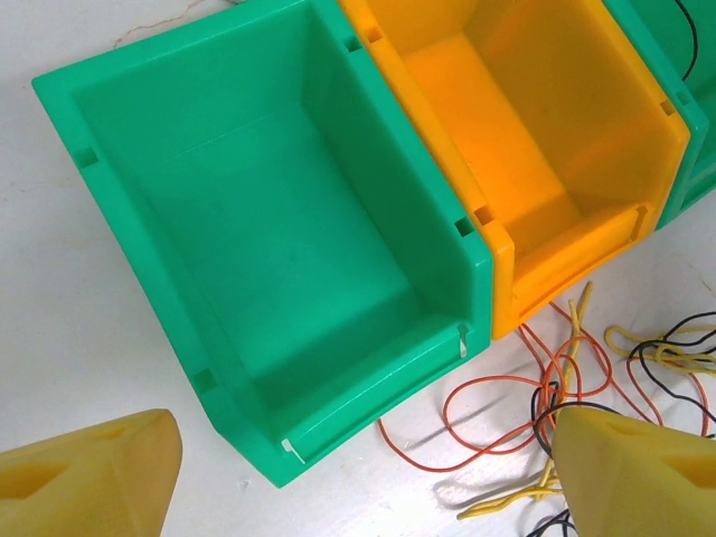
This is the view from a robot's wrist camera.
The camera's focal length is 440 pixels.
Prompt: What depth does the camera see the green bin located at x=281, y=224 at?
Response: Around 23.7cm.

Prompt: At what distance from the camera does the spot at x=205, y=375 appear?
Response: Around 14.8cm.

Prompt: Find the real distance, not the image one, between the green bin located at x=281, y=224 and the spot at x=77, y=288.
Response: Around 10.5cm.

Prompt: Say whether the spot at x=639, y=339 sits closer to the lens than the spot at x=3, y=250 does. Answer yes or no.
Response: No.

Prompt: Say how far the spot at x=399, y=235 is from the spot at x=322, y=138.
Response: Around 7.4cm.

Prompt: Compare the spot at x=399, y=235 with the spot at x=101, y=100: which one is closer to the camera?
Response: The spot at x=101, y=100.

Prompt: Give the depth of the spot at x=77, y=288 relative to the camera.
Response: Around 21.6cm.

Prompt: Compute the depth of the spot at x=322, y=138 in camera coordinates.
Response: Around 24.6cm.

